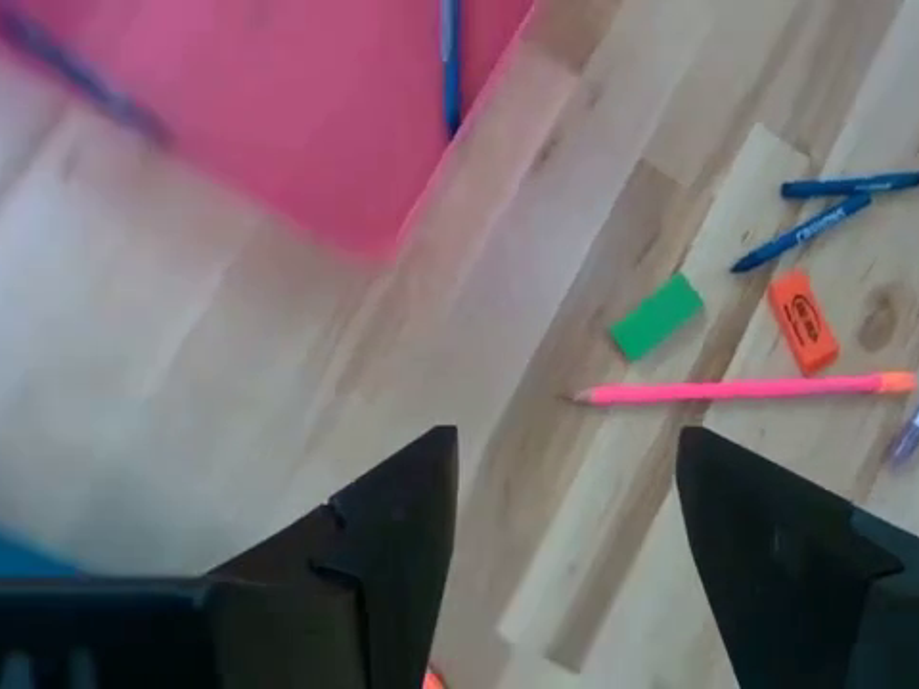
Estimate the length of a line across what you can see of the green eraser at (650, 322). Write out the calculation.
True span ≈ 4.9 cm
Opposite edges: (618, 350), (692, 287)
Span in pixels = √((692 − 618)² + (350 − 287)²) = 97 px
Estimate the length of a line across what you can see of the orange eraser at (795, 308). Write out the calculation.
True span ≈ 5.2 cm
Opposite edges: (781, 275), (823, 369)
Span in pixels = √((823 − 781)² + (369 − 275)²) = 103 px
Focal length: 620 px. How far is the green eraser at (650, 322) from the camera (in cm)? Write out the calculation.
Depth = focal length × true span / span in pixels = 620 × 4.9 / 97 = 31.3 cm
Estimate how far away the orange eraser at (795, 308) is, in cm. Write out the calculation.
Depth = focal length × true span / span in pixels = 620 × 5.2 / 103 = 31.3 cm
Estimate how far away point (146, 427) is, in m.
0.254
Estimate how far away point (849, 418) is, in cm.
31.2
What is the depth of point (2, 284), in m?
0.248
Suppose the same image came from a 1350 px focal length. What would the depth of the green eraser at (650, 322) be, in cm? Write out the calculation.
Depth = focal length × true span / span in pixels = 1350 × 4.9 / 97 = 68.2 cm
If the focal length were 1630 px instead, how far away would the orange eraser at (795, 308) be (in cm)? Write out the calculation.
Depth = focal length × true span / span in pixels = 1630 × 5.2 / 103 = 82.3 cm
